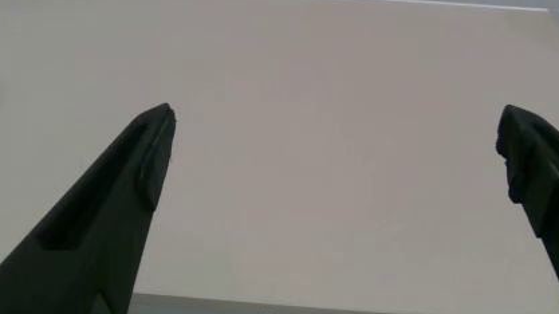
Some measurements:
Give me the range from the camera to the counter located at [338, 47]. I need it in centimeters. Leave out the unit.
57
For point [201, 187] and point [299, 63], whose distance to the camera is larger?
point [299, 63]
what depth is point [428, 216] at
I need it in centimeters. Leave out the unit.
38
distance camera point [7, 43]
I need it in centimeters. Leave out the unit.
58
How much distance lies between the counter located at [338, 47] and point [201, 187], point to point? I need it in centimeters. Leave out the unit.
28
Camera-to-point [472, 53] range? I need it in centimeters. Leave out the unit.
56
